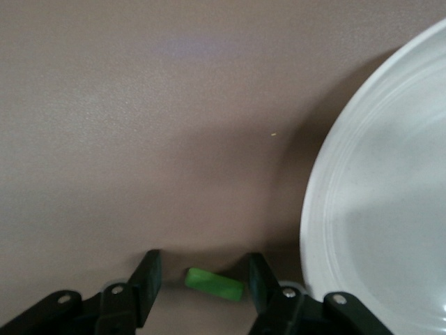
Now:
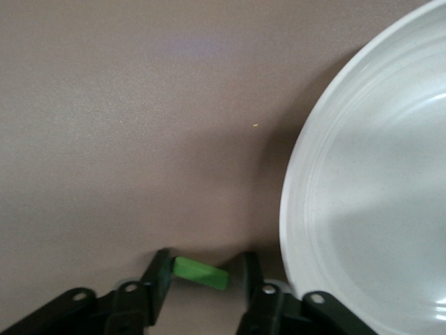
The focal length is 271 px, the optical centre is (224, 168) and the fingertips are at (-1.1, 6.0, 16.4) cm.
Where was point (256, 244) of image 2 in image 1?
[267, 245]
